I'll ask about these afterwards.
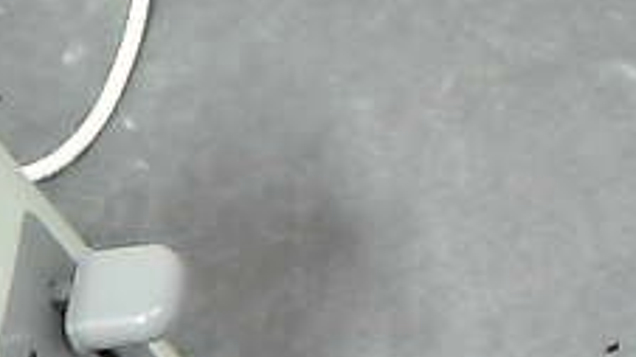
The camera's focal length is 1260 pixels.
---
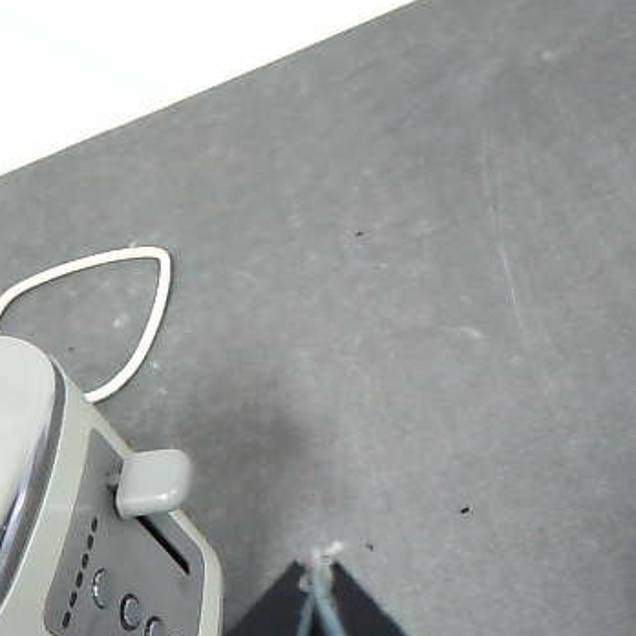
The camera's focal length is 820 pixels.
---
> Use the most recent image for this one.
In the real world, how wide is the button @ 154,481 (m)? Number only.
0.029
